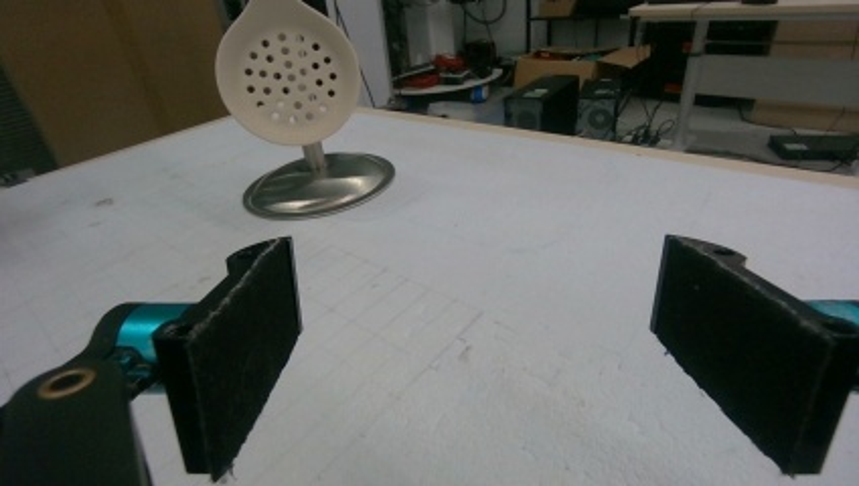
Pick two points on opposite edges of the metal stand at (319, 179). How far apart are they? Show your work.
True size: about 14.3 cm
Endpoints: (244, 198), (388, 162)
Size in pixels = sqrt((388 - 244)^2 + (198 - 162)^2) = 148 px
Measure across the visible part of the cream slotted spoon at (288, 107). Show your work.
True size: about 10.1 cm
Endpoints: (238, 119), (356, 92)
Size in pixels = sqrt((356 - 238)^2 + (119 - 92)^2) = 121 px
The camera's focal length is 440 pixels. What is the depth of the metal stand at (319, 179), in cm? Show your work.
Distance = focal length * true size / size in pixels = 440 * 14.3 / 148 = 42.5 cm
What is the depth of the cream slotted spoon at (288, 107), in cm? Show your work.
Distance = focal length * true size / size in pixels = 440 * 10.1 / 121 = 36.7 cm
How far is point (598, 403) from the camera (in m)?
0.193
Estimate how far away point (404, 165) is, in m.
0.454
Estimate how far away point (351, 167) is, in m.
0.439
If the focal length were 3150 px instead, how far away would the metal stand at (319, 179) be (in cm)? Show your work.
Distance = focal length * true size / size in pixels = 3150 * 14.3 / 148 = 304.4 cm
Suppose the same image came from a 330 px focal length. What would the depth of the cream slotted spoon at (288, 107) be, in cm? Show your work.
Distance = focal length * true size / size in pixels = 330 * 10.1 / 121 = 27.5 cm
